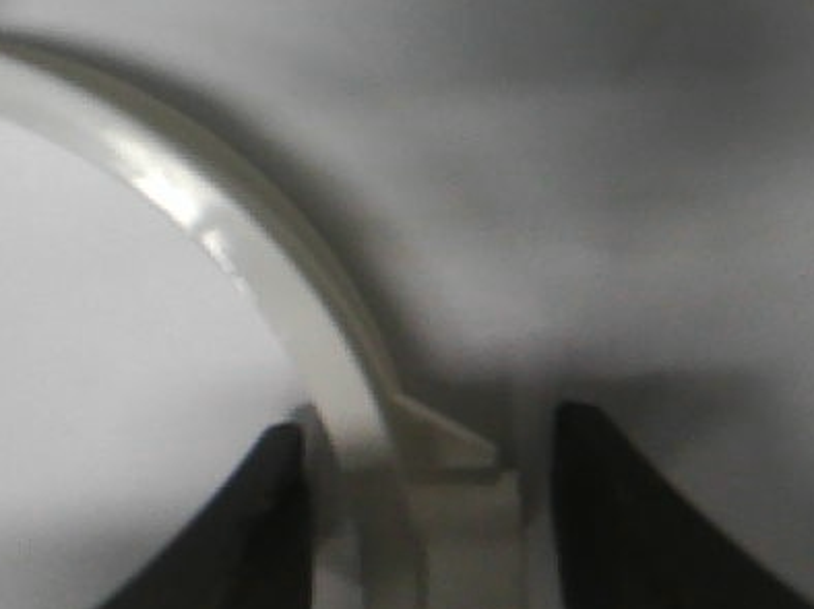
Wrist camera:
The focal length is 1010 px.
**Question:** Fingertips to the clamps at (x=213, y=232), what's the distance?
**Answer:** 4.1 centimetres.

